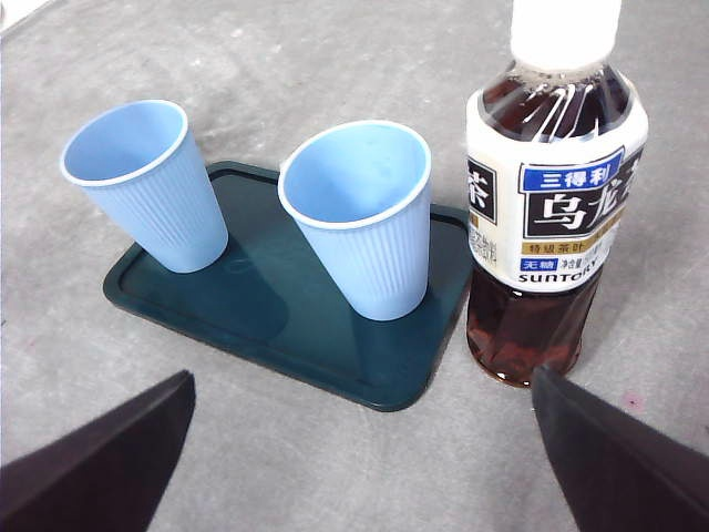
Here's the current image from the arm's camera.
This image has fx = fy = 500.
gap fingertips the tray at (265, 321): 23.4 cm.
